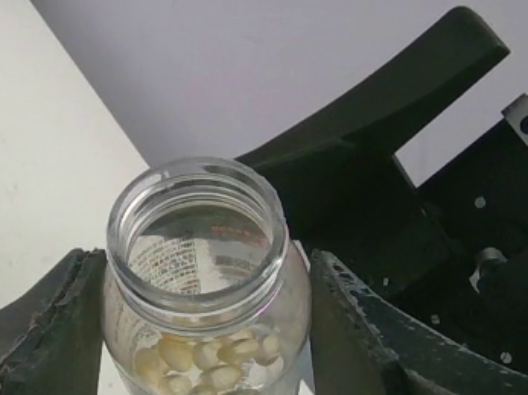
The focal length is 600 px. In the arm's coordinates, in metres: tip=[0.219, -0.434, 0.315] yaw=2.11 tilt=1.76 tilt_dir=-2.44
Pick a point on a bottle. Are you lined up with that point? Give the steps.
Bottle: at (198, 347)
Going straight down, the gripper lands: below the image
Error right in the image ≈ -0.003 m
Error up in the image ≈ -0.028 m, after correcting for the viewing angle (in raw pixels, the point is above the landing spot)
Image right, in the arm's axes = (cos(yaw), sin(yaw)) = (cos(2.11), sin(2.11)) = (-0.513, 0.858)
Image up, in the arm's axes = (-sin(yaw), cos(yaw)) = (-0.858, -0.513)
Move = error right * image right + error up * image up = -0.003 * (-0.513, 0.858) + (-0.028) * (-0.858, -0.513) = (0.026, 0.012) m
Goal = tip + move = (0.219, -0.434) + (0.026, 0.012) = (0.245, -0.422) m
Length of the move = sqrt(0.026^2 + 0.012^2) = 0.029 m
Lined up (within 0.02 m)? 0.029 >= 0.02, so no
